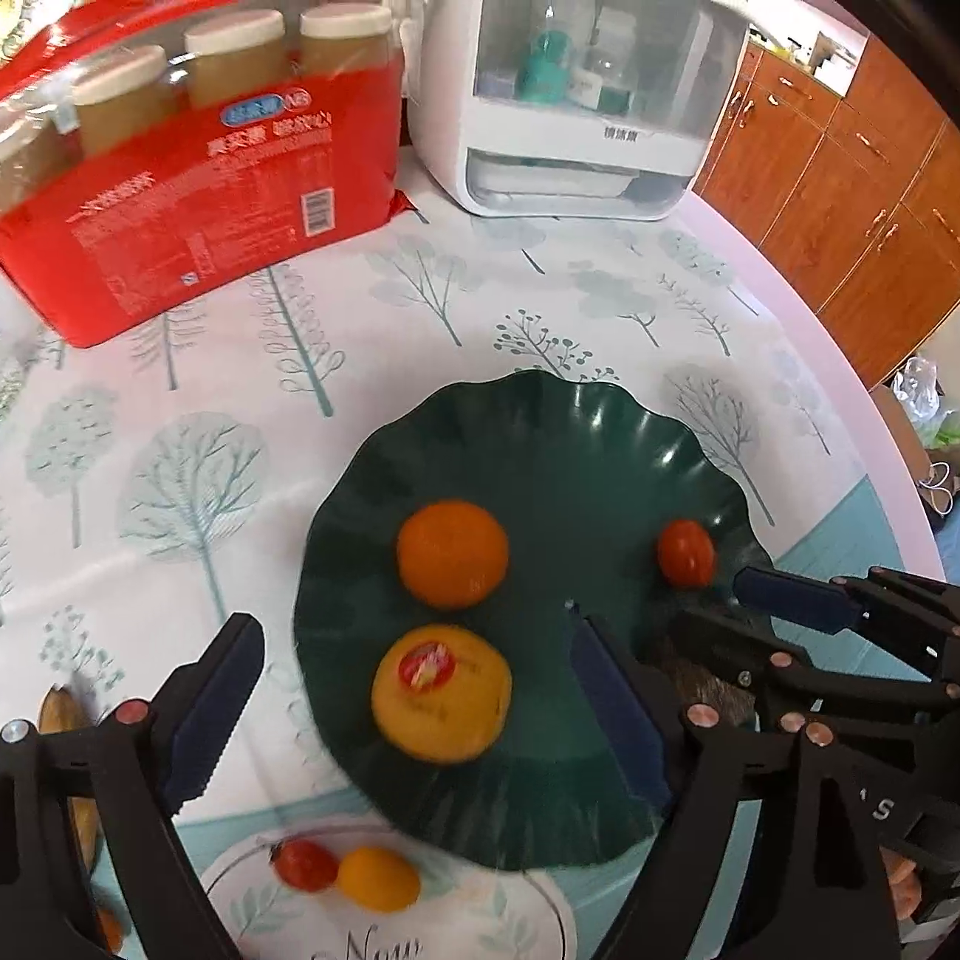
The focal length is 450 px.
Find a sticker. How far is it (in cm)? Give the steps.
Position in the image: (427, 666)
Endpoints: (405, 685), (449, 651)
Span in the image = √((449 - 405)² + (685 - 651)²) = 56 px
Physical span ≈ 1.9 cm
Distance from the camera = focal length × physical span / span in the image = 450 × 1.9 / 56 = 15.3 cm
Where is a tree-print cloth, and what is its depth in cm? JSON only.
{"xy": [238, 458], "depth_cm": 23.5}
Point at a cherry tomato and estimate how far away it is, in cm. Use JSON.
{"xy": [306, 865], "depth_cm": 14.3}
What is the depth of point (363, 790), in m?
0.155
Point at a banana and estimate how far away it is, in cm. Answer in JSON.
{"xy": [60, 713], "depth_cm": 15.6}
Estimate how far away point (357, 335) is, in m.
0.269
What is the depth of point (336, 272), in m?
0.292
